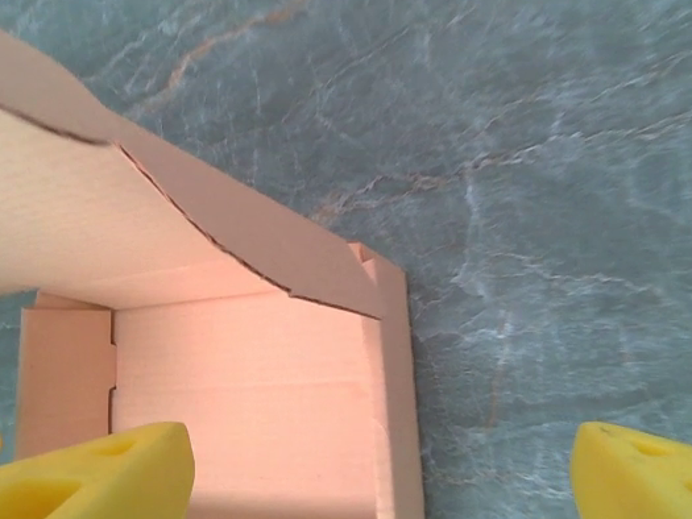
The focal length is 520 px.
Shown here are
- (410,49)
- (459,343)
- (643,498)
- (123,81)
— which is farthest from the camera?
(123,81)

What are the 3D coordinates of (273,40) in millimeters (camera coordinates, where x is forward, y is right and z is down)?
(235, -33, -100)

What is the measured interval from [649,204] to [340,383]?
0.126m

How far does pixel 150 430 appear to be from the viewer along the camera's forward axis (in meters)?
0.088

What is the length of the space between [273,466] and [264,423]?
0.017m

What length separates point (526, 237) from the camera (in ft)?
0.578

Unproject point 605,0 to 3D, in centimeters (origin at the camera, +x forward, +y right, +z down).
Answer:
(17.4, 9.2, -9.2)

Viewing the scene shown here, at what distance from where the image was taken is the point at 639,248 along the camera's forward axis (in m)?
0.160

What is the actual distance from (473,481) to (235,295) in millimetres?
120

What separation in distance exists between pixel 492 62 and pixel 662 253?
9.1cm

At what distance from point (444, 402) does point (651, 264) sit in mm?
83

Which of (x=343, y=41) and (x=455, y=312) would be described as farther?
(x=343, y=41)

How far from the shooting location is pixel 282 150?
225mm

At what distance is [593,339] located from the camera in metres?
0.163

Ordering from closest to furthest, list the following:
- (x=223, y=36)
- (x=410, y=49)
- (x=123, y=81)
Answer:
1. (x=410, y=49)
2. (x=223, y=36)
3. (x=123, y=81)

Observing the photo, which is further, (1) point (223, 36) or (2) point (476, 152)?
(1) point (223, 36)

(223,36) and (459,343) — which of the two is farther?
(223,36)

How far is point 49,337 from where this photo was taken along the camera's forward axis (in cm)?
21.8

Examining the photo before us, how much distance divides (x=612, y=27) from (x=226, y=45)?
0.169 m

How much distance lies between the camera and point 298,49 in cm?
22.8

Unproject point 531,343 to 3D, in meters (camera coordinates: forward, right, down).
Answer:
(0.171, 0.063, 0.028)

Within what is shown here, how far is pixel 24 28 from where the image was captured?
12.42 inches

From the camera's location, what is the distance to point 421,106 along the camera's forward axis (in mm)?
200
